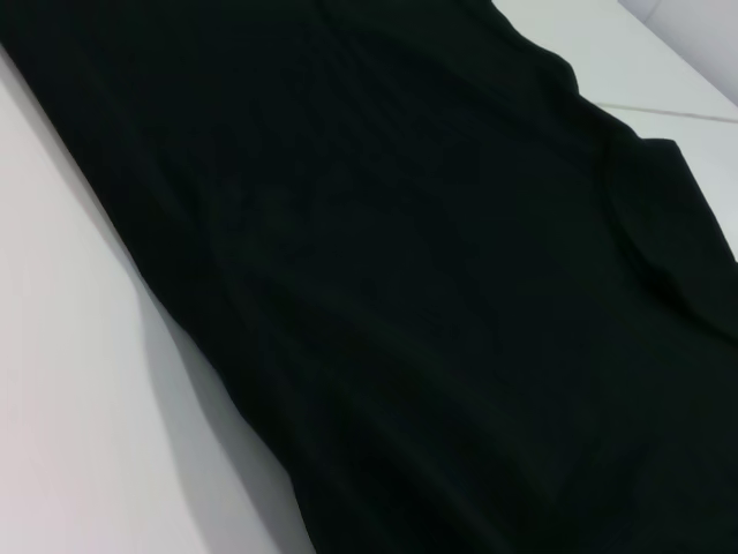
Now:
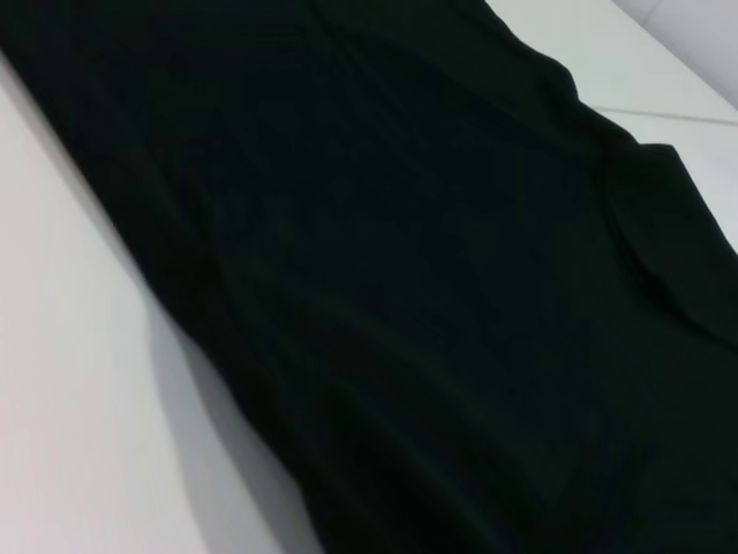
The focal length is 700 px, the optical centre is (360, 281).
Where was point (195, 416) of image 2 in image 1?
[190, 414]
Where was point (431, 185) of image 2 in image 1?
[431, 181]
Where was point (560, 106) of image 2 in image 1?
[562, 101]
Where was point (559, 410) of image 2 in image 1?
[559, 409]
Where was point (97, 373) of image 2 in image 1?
[91, 370]
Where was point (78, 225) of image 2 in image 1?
[73, 220]
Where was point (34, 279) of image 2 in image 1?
[27, 275]
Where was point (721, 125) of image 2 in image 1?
[723, 122]
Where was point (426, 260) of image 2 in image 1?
[425, 257]
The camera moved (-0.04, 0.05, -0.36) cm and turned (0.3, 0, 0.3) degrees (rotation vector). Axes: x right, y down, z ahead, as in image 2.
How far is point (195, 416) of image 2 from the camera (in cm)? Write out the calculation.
Same point in image 1: (190, 414)
Lens distortion: small
Without the rotation = (190, 414) rotated by (-0.3, 0, -0.3) degrees = (191, 419)
Disparity in x = 191 - 195 = -4 px, too small to triangulate
Estimated depth: about 24.4 cm
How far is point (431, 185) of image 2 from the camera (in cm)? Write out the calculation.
Same point in image 1: (431, 181)
Lens distortion: small
Without the rotation = (431, 181) rotated by (-0.3, 0, -0.3) degrees = (430, 184)
Disparity in x = 430 - 431 = -1 px, too small to triangulate
Estimated depth: about 42.0 cm
